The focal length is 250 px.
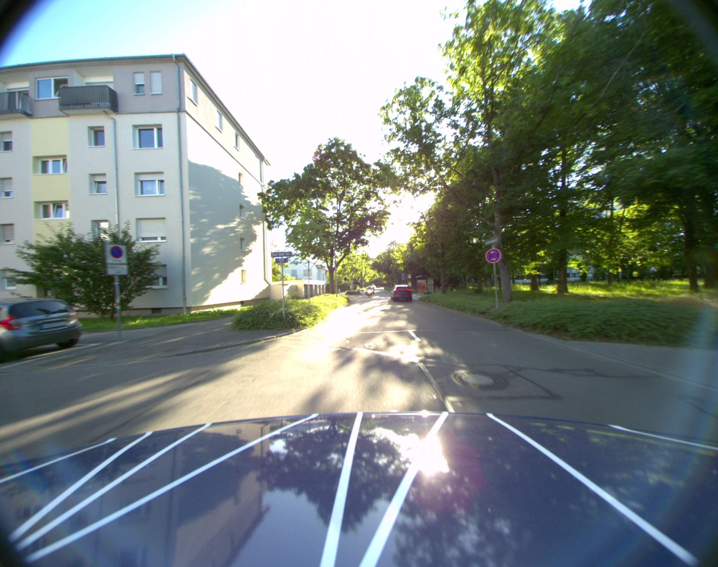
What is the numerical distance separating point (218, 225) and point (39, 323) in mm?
12537

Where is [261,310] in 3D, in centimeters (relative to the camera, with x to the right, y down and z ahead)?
(-398, 99, 1016)

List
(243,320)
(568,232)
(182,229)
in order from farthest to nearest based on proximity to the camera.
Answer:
(182,229), (568,232), (243,320)

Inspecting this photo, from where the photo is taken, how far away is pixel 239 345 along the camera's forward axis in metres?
7.65

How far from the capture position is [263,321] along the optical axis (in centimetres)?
963

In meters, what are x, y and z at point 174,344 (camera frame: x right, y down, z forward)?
(-5.94, 1.85, 8.05)

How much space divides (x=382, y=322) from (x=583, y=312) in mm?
6923

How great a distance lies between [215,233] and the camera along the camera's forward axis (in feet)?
56.6

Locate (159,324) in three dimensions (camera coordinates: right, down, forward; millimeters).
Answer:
(-9138, 1716, 11444)

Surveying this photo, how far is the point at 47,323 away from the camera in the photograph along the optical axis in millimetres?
6535

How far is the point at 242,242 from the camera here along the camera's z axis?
21.5m

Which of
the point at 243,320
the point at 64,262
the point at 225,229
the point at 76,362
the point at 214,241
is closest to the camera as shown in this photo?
the point at 76,362

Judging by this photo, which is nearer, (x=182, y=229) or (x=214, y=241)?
(x=182, y=229)

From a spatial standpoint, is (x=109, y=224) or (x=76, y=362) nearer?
(x=76, y=362)

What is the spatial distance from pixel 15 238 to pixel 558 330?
27.5m

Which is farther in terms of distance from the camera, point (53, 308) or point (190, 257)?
point (190, 257)

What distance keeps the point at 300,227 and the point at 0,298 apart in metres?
18.4

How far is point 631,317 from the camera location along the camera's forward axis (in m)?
6.04

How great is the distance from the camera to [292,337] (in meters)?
8.82

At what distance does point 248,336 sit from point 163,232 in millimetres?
11008

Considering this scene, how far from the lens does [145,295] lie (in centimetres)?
1475

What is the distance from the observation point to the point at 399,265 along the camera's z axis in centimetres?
4470

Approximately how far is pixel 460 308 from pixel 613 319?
7563 millimetres
